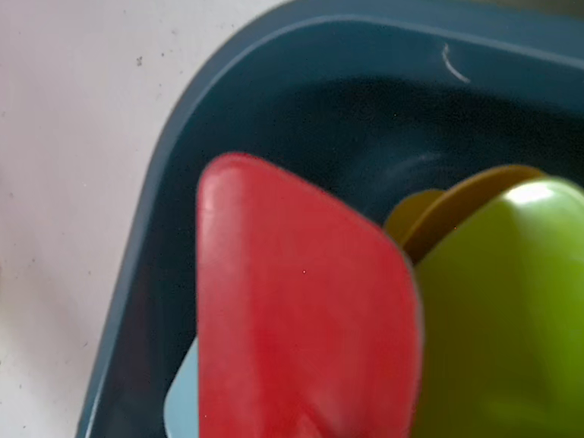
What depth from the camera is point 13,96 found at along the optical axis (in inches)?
12.30

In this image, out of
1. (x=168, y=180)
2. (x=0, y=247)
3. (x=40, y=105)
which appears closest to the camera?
(x=168, y=180)

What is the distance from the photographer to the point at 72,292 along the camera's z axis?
0.877ft

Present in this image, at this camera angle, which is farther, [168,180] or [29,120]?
[29,120]

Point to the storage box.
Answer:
(552, 70)

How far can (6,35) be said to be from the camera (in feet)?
1.050

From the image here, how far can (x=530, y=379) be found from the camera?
0.075 metres

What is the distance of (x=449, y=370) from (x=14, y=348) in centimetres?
28.3

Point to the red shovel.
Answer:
(300, 322)

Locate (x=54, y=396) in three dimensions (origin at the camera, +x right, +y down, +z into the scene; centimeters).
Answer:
(-11.8, 8.4, 27.4)

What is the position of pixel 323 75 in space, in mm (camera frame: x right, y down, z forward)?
(7, -29, 111)

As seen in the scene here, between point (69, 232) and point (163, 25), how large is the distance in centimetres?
10.9

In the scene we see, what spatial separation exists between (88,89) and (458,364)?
23.4cm

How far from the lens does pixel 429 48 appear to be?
0.083 meters

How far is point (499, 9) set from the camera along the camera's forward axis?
2.79 inches

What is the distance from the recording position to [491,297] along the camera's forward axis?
0.078 metres

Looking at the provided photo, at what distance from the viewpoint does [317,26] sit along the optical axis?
93 mm

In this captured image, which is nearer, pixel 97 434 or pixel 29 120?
pixel 97 434

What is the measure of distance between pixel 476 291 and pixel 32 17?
30.2cm
